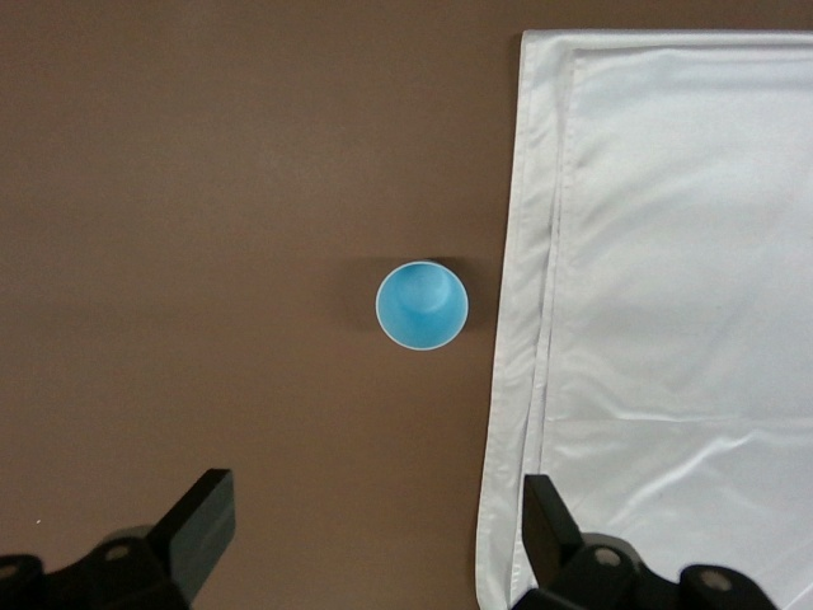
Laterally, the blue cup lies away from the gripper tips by 0.02 metres right.
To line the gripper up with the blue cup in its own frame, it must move 0.04 metres up.
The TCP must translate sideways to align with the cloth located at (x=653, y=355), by 0.26 metres right.
